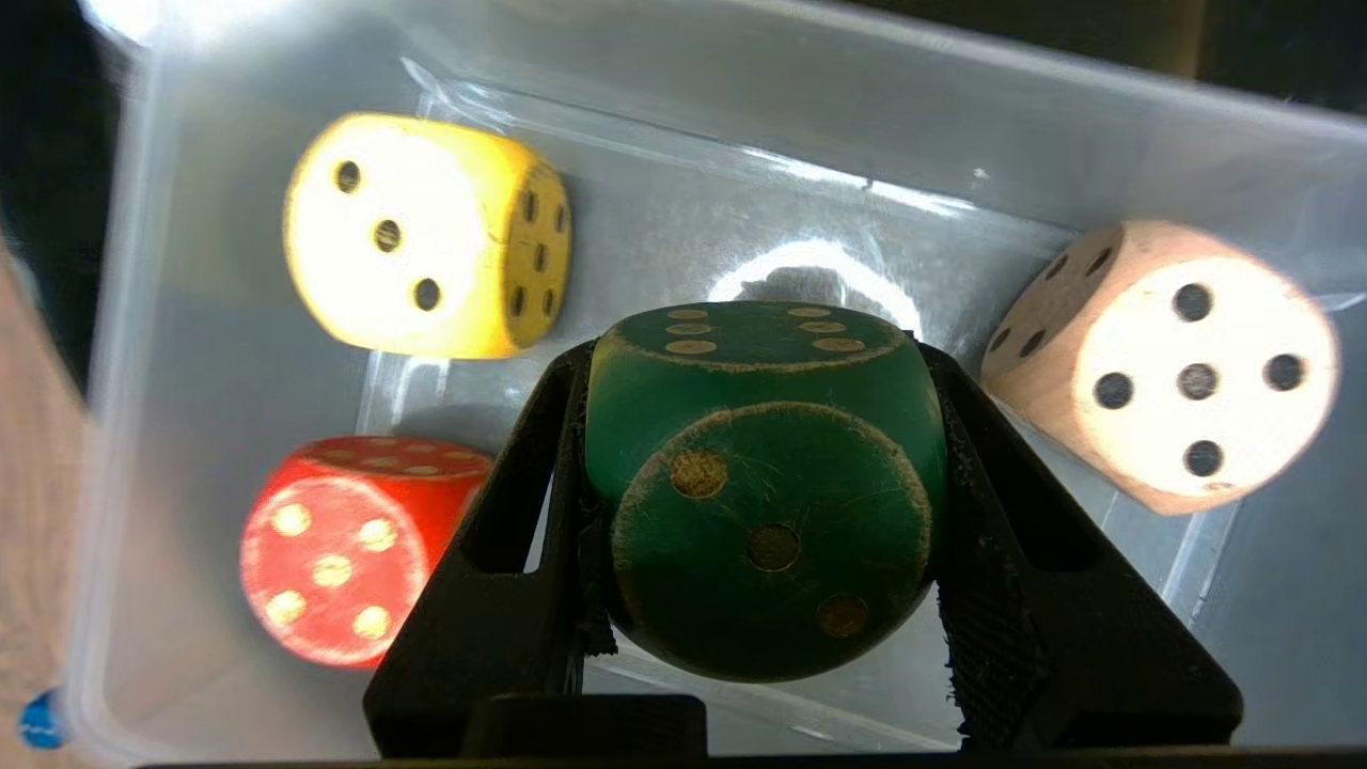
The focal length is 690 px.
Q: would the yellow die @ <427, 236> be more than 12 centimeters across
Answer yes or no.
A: No
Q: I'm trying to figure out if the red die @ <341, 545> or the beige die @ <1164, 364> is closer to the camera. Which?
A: The beige die
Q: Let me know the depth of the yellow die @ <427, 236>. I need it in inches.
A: About 5.7 inches
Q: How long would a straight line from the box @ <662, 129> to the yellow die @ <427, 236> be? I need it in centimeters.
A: About 7.2 centimeters
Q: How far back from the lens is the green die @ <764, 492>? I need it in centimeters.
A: About 7.6 centimeters
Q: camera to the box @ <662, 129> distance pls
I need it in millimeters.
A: About 184 millimeters
